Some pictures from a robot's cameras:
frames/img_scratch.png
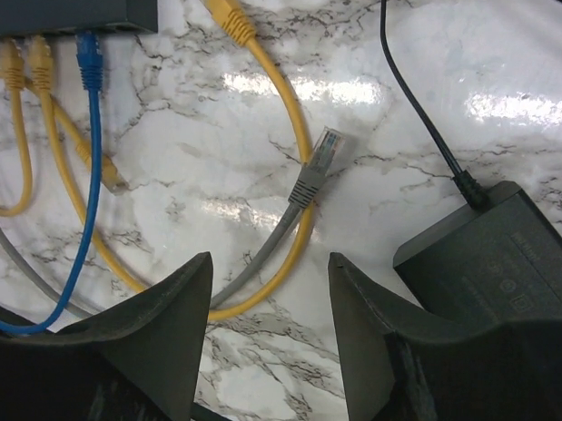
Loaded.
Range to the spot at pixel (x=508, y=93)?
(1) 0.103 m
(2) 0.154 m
(2) 0.154 m
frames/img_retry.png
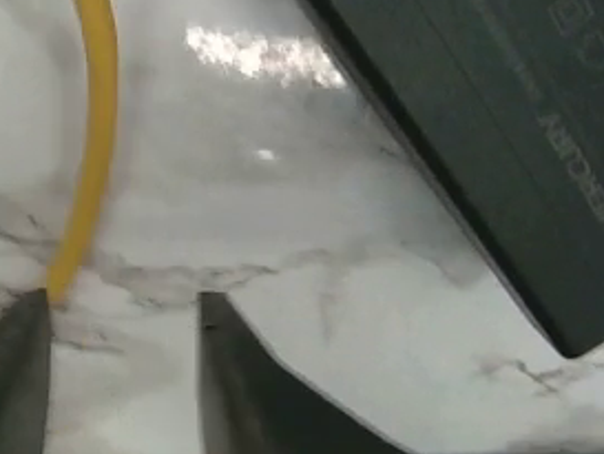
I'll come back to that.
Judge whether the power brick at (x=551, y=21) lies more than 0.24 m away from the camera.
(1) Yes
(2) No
(2) No
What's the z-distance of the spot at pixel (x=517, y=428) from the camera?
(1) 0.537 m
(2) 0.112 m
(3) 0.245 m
(3) 0.245 m
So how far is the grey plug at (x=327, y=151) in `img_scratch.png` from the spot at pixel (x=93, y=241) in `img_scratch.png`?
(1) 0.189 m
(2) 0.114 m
(1) 0.189 m
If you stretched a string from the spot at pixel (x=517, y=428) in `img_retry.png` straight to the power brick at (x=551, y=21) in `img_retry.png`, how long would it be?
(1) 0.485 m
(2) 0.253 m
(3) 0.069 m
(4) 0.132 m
(4) 0.132 m
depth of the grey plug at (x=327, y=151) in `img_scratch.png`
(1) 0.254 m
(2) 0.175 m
(2) 0.175 m
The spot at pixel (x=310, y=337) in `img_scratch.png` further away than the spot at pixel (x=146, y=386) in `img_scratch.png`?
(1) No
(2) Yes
(2) Yes
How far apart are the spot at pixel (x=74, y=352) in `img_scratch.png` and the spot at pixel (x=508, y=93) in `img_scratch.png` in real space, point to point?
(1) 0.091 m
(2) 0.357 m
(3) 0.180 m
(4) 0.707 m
(3) 0.180 m
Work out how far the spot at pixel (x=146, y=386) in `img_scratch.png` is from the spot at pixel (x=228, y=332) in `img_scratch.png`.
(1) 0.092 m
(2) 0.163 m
(2) 0.163 m
